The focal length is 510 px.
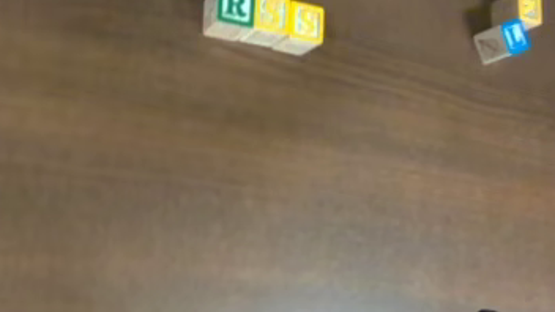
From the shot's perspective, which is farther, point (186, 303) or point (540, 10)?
point (540, 10)

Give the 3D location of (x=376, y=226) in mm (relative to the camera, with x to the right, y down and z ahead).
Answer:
(84, 61, 463)

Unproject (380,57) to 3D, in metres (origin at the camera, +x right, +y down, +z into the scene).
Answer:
(0.091, -0.089, 0.487)

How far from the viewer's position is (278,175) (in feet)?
1.384

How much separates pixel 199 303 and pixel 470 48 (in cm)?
36.9

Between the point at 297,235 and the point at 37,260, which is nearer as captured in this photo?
the point at 37,260

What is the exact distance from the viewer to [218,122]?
401 mm

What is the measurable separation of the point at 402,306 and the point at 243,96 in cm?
23.1

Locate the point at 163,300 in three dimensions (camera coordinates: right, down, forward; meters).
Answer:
(-0.083, 0.105, 0.363)

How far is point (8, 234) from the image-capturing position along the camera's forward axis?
0.316 metres

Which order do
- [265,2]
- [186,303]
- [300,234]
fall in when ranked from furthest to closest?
[300,234]
[265,2]
[186,303]

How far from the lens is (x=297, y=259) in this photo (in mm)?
421

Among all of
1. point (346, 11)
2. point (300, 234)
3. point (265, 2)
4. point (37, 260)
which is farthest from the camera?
point (346, 11)

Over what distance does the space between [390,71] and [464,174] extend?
124 millimetres

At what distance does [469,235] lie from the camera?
513 millimetres

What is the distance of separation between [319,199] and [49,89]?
23.1 centimetres

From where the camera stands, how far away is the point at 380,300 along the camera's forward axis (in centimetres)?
45.6

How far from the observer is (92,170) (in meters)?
0.349

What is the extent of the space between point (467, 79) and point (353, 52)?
5.29 inches

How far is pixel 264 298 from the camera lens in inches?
15.85

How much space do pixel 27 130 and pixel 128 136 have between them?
71mm

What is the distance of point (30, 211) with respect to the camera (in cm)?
32.5

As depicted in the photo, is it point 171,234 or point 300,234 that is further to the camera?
point 300,234
